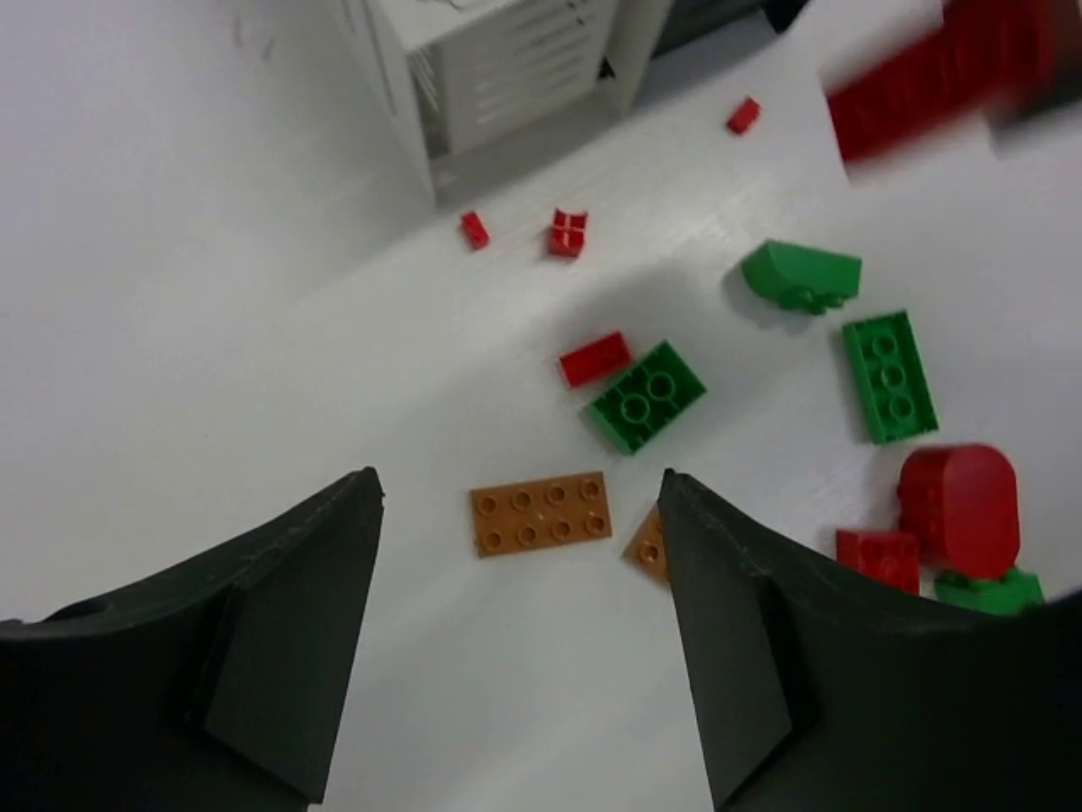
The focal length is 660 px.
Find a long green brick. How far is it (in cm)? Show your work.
Position in the image: (660, 388)
Edge pixels: (605, 434), (686, 364)
Apparent span = √((686 − 605)² + (434 − 364)²) = 107 px
Actual span ≈ 5.0 cm
Depth = focal length × actual span ÷ apparent span = 660 × 5.0 ÷ 107 = 30.8 cm
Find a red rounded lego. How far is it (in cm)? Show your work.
Position in the image: (959, 489)
Edge pixels: (955, 447), (962, 574)
Apparent span = √((962 − 955)² + (574 − 447)²) = 127 px
Actual span ≈ 5.9 cm
Depth = focal length × actual span ÷ apparent span = 660 × 5.9 ÷ 127 = 30.7 cm
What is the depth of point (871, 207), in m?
0.349
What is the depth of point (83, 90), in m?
0.313
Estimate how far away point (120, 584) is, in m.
0.295
